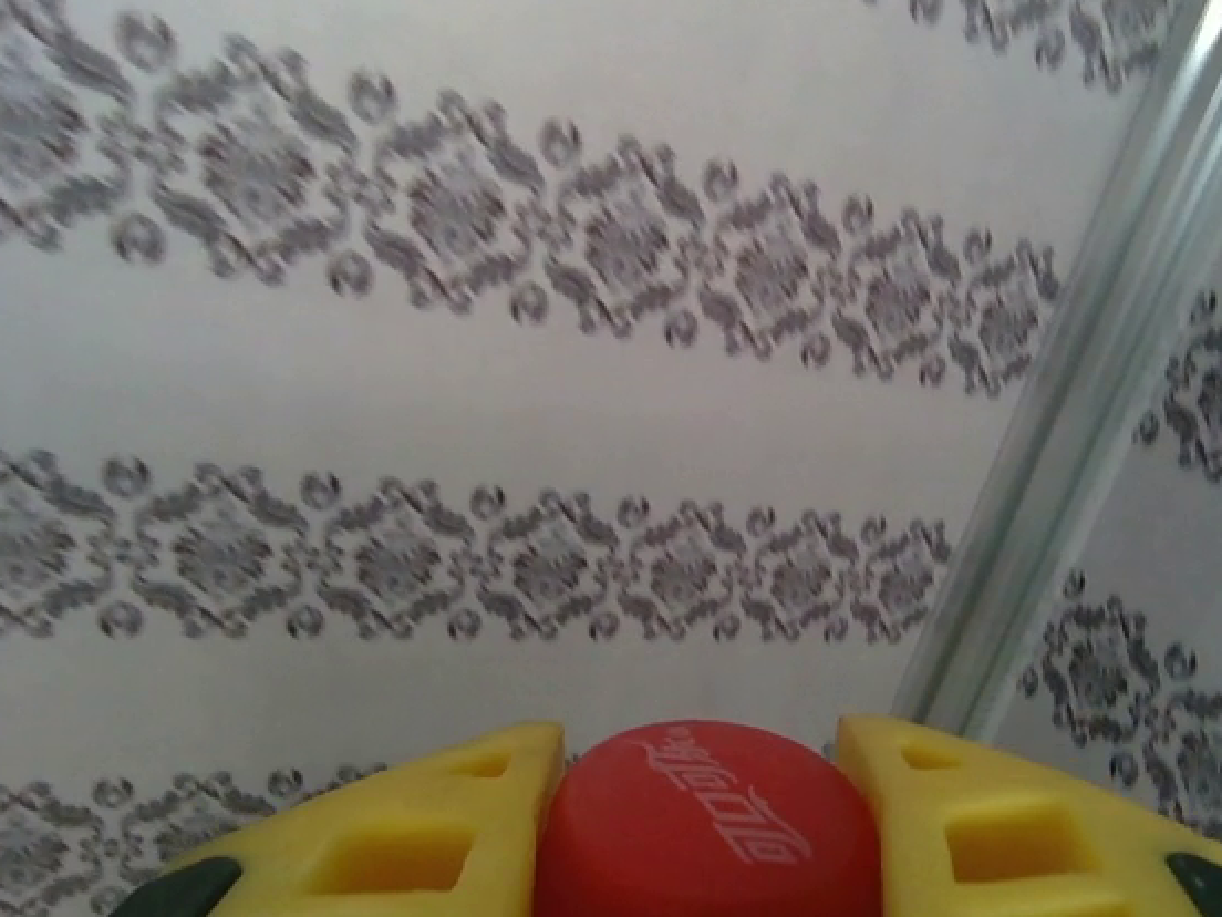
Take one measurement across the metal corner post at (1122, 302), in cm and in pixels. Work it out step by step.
True span ≈ 4.5 cm
Opposite edges: (1072, 282), (1177, 325)
Span in pixels = √((1177 - 1072)² + (325 - 282)²) = 113 px
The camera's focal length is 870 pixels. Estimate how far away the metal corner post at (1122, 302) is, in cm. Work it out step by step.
Depth = focal length × true span / span in pixels = 870 × 4.5 / 113 = 34.6 cm
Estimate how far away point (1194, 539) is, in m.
0.354
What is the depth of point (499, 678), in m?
0.368
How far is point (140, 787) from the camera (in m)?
0.330
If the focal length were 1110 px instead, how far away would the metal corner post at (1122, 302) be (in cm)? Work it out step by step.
Depth = focal length × true span / span in pixels = 1110 × 4.5 / 113 = 44.2 cm
